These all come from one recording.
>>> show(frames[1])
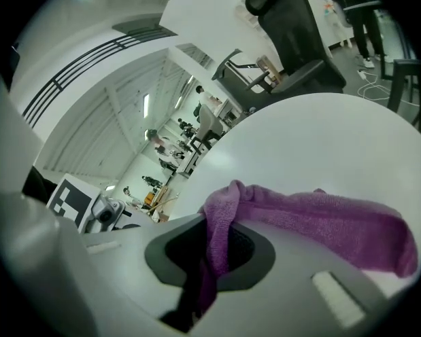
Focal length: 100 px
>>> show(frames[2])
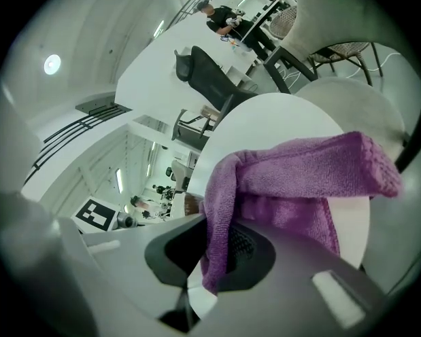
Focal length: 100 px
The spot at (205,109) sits 231 centimeters from the camera.
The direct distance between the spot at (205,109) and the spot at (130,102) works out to 239 centimeters.
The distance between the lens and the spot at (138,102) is 240 centimeters.
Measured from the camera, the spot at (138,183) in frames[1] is 421 centimeters away.
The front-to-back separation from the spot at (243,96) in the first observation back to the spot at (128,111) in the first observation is 81 centimeters.
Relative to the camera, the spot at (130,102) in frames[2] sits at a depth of 237 centimeters.
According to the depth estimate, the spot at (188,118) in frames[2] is 191 centimeters from the camera.
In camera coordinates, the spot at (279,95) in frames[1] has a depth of 26 centimeters.
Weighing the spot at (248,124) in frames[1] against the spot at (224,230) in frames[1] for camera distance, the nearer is the spot at (224,230) in frames[1].
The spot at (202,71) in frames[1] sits 170 centimeters from the camera.
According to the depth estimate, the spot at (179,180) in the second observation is 120 centimeters from the camera.
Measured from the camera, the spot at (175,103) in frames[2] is 254 centimeters away.
